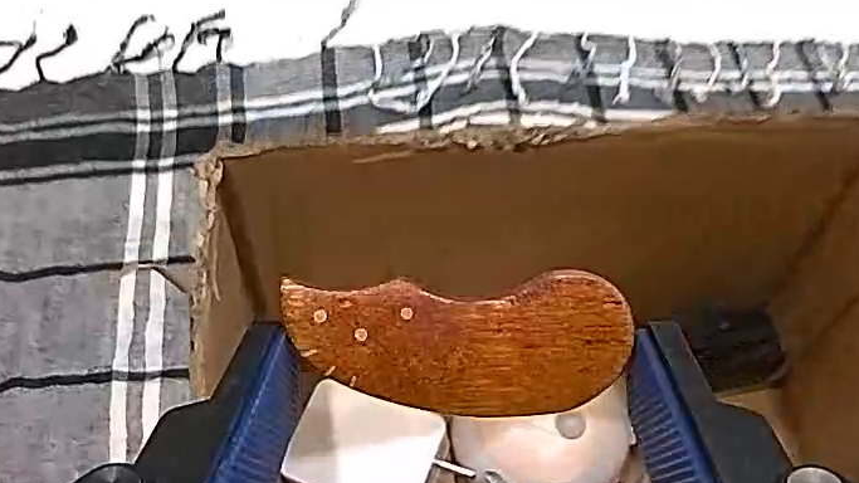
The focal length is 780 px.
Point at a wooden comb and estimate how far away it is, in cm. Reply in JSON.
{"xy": [536, 347], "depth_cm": 11.3}
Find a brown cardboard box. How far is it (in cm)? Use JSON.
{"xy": [732, 211], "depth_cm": 27.0}
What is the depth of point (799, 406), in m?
0.308
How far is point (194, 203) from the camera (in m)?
0.375
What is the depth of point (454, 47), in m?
0.459
